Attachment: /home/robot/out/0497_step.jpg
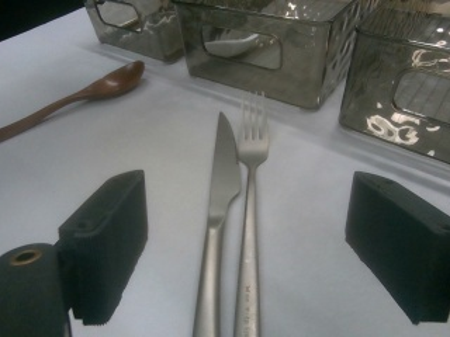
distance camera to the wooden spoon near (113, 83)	312 millimetres
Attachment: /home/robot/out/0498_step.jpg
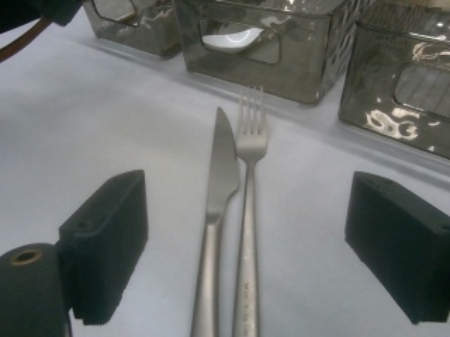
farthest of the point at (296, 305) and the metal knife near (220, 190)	The metal knife near (220, 190)
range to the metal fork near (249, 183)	211 millimetres
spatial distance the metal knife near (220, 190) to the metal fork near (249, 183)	21 millimetres
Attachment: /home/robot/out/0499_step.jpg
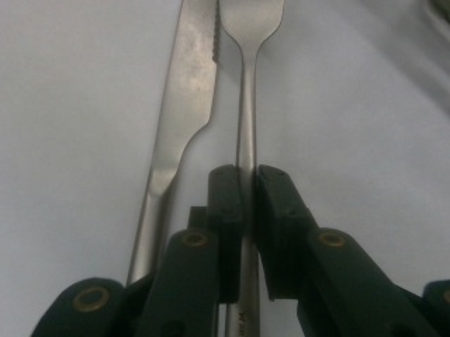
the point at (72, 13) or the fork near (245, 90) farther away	The point at (72, 13)
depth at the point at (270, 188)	85 millimetres
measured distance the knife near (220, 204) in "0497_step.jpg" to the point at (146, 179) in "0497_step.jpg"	65 millimetres
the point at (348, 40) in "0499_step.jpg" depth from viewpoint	131 millimetres
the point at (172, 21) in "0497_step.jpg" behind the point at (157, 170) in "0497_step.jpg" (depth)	91 millimetres
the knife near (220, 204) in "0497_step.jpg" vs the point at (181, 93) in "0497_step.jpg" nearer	The knife near (220, 204) in "0497_step.jpg"
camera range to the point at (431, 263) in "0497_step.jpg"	69 millimetres
